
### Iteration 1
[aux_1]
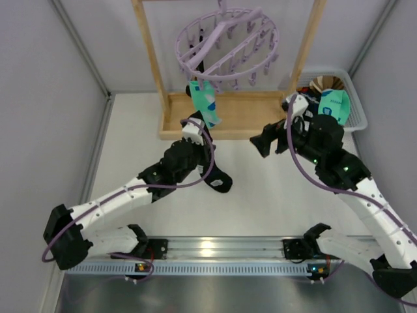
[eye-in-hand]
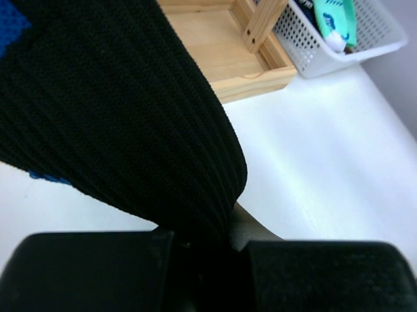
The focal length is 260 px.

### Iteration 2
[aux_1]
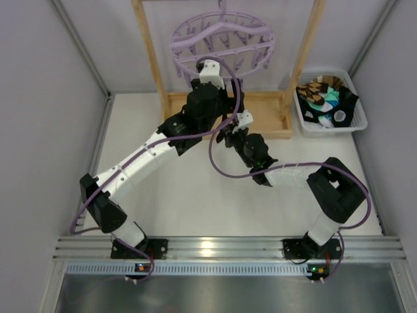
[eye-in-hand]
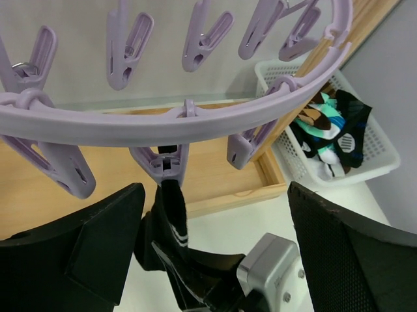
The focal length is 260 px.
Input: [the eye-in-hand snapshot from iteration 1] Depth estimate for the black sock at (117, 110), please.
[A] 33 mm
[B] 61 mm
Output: B
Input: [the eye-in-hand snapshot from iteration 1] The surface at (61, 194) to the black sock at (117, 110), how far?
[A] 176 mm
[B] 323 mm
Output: B
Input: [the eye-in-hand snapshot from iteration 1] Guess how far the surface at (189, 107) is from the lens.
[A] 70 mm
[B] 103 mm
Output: A
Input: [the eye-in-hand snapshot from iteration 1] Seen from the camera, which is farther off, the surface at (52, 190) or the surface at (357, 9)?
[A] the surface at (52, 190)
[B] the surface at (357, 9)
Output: B
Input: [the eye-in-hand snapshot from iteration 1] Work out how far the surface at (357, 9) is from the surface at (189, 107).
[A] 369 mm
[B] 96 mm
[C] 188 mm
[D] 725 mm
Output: D
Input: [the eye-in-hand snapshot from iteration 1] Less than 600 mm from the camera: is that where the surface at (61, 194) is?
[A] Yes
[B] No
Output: A
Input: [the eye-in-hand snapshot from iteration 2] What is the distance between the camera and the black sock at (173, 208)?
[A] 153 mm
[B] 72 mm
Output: A
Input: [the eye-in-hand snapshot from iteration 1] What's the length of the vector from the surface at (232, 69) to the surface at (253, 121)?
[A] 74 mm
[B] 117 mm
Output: B
